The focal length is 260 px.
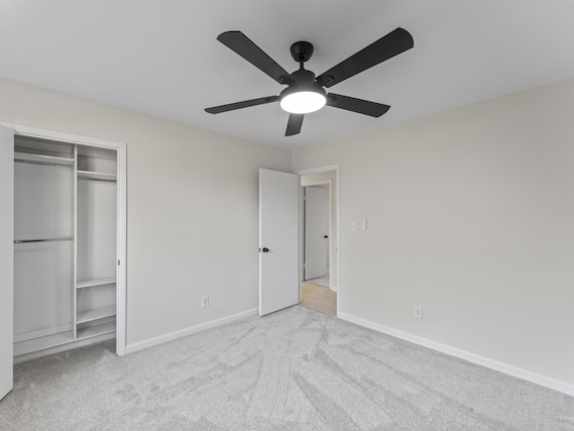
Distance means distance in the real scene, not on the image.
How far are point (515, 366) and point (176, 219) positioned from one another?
3443 mm

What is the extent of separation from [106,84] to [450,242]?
338 centimetres

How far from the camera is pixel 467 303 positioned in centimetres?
246

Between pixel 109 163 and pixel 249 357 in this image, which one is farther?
pixel 109 163

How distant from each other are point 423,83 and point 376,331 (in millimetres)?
2599

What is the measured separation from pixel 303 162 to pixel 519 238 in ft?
8.73

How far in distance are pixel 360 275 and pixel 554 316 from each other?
1.67m

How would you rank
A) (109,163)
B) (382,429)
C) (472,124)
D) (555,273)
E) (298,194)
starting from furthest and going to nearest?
(298,194), (109,163), (472,124), (555,273), (382,429)

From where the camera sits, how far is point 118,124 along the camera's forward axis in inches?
97.3

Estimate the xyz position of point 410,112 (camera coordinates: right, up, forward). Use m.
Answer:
(1.24, 1.04, 2.65)

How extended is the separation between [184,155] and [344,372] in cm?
271

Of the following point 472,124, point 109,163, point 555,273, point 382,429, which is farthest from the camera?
point 109,163

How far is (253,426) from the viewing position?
164 centimetres

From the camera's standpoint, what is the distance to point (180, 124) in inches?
114

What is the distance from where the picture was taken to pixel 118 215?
8.11ft

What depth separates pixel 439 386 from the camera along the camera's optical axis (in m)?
2.06

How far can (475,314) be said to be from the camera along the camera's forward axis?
7.94 feet

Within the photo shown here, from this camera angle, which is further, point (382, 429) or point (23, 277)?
point (23, 277)

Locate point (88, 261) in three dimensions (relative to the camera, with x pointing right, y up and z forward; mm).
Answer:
(-2229, -519, 2841)

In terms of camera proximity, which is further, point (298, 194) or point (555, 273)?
point (298, 194)

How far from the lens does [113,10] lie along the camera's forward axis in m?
1.33

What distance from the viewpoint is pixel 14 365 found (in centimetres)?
225

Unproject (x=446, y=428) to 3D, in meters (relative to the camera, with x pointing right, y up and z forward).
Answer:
(1.00, -1.34, 1.65)
